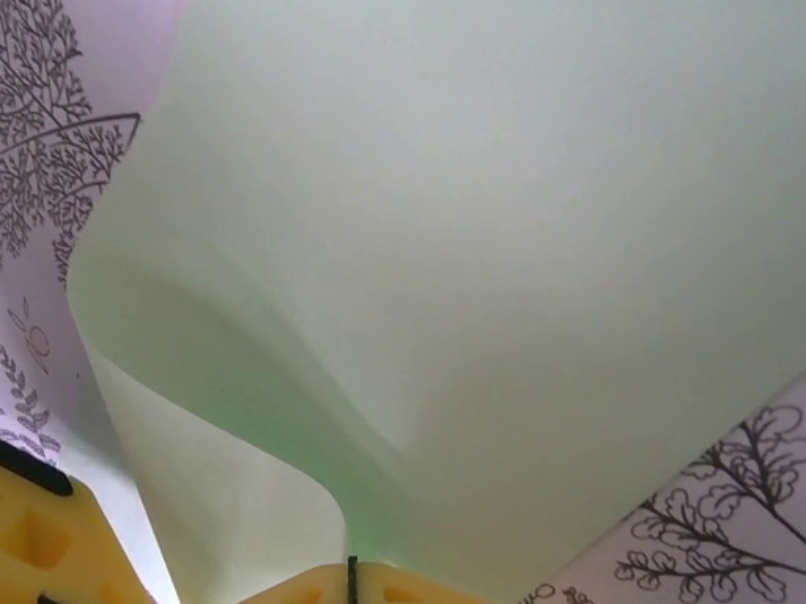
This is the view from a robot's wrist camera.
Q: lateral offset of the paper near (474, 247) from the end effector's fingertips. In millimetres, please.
right 16 mm
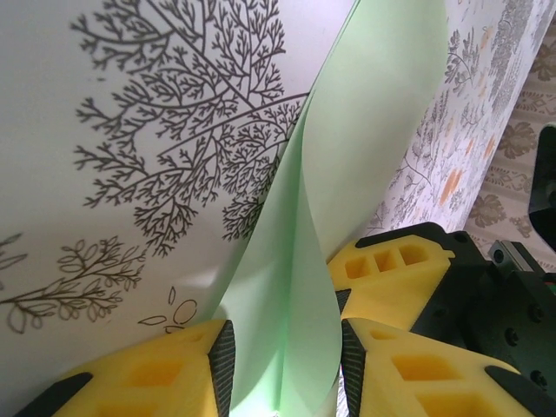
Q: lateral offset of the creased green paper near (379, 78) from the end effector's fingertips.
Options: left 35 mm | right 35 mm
right 35 mm
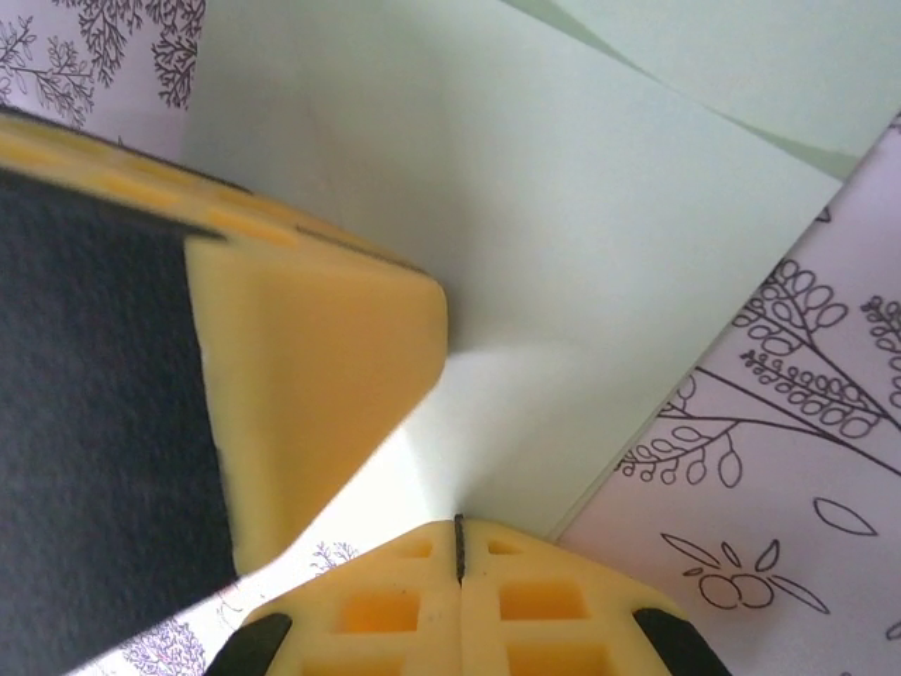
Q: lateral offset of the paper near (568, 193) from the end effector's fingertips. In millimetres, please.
right 13 mm
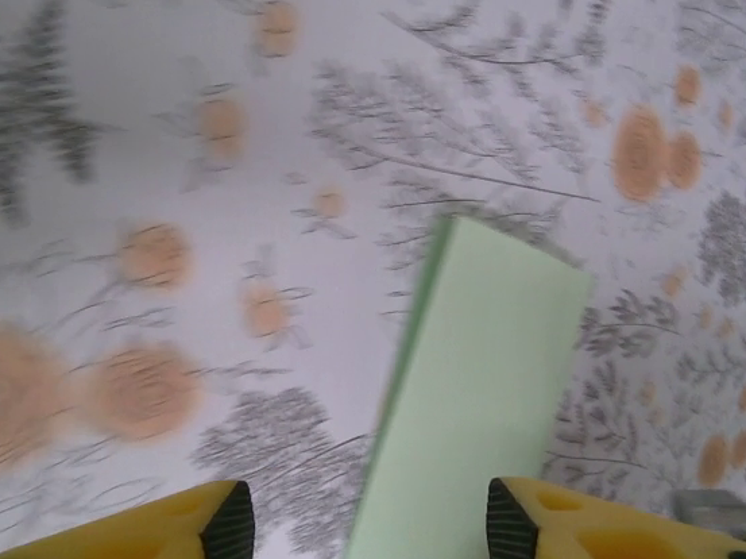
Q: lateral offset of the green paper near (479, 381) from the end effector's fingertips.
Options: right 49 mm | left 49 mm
right 49 mm
